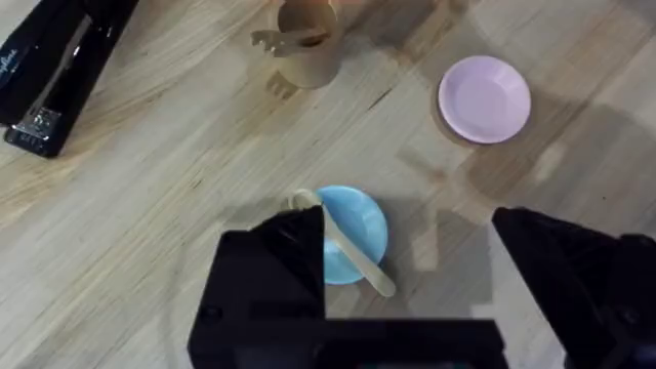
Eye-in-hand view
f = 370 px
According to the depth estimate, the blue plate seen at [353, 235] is 12.0 inches from the camera.
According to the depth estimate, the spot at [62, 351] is 11.4 inches from the camera.
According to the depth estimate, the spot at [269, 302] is 4.6 inches from the camera.
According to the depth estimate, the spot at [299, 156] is 12.6 inches from the camera.
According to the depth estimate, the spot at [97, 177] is 12.4 inches from the camera.
